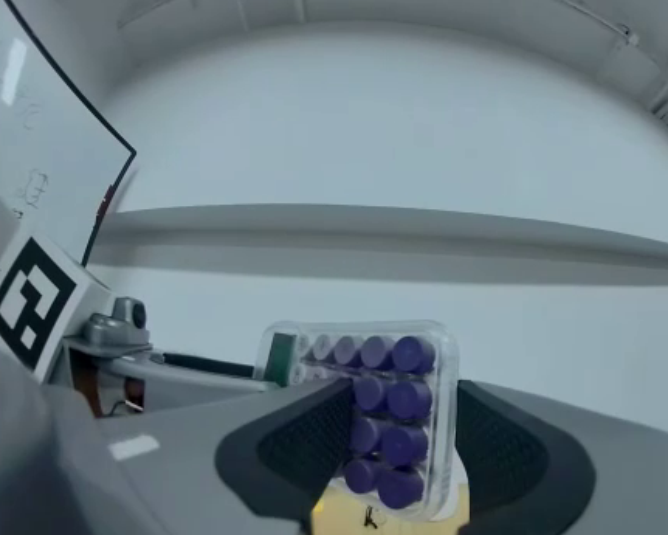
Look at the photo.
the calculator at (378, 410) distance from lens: 9.2 centimetres
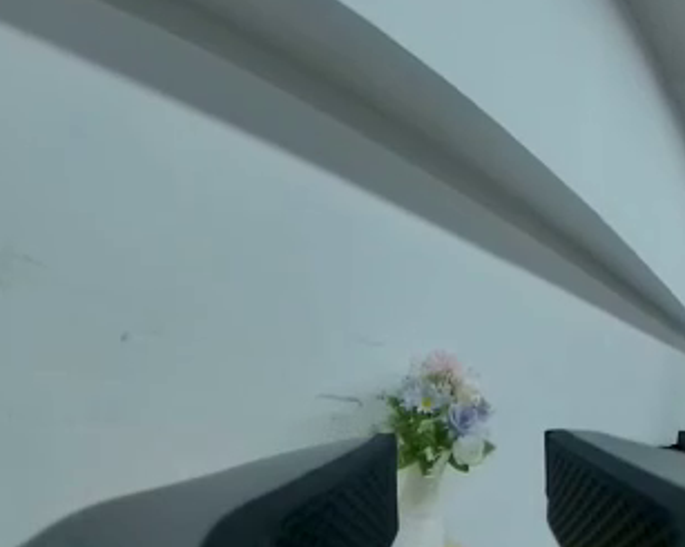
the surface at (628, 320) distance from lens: 99.4 centimetres
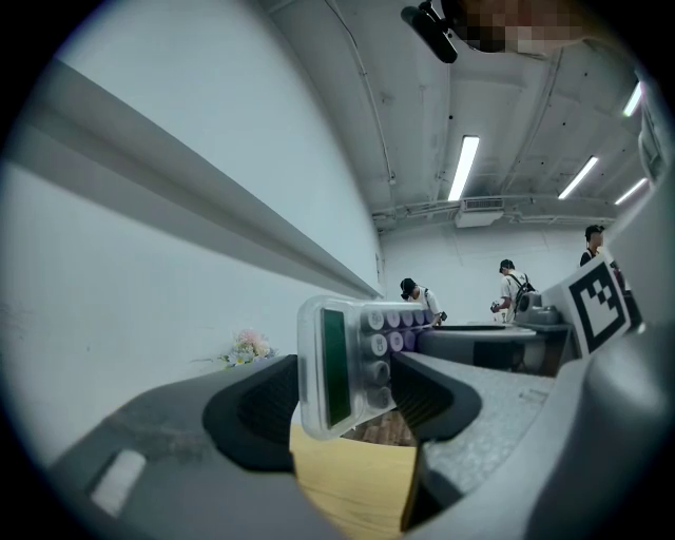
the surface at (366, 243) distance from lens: 204.7 centimetres
